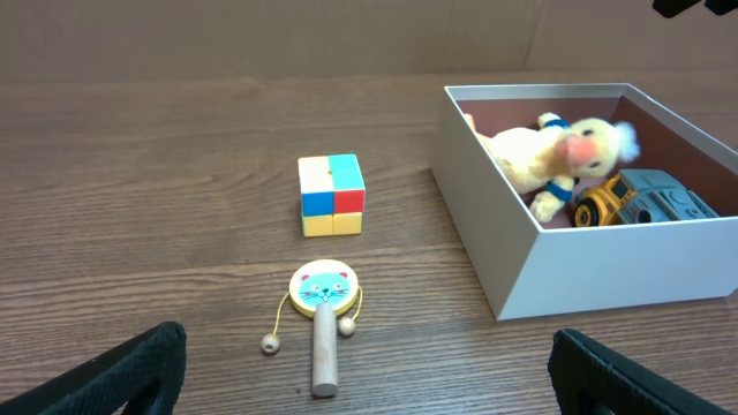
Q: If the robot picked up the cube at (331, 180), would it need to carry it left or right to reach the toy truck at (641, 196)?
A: right
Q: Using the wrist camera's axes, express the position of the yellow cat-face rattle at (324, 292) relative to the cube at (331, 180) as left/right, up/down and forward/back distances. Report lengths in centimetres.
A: left by 0.2 / down by 8.2 / back by 3.2
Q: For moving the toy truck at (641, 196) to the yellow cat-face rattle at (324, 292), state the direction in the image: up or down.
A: down
